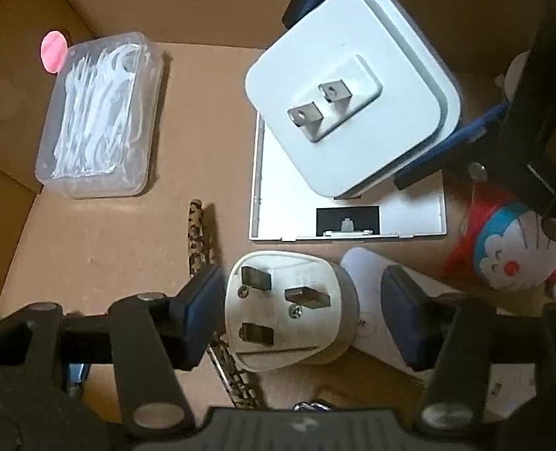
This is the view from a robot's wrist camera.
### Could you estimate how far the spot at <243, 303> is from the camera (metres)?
0.194

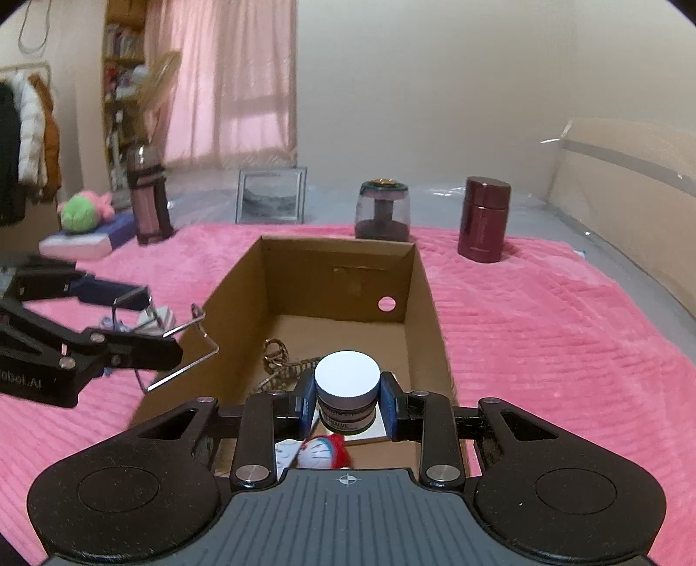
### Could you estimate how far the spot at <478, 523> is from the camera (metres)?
0.042

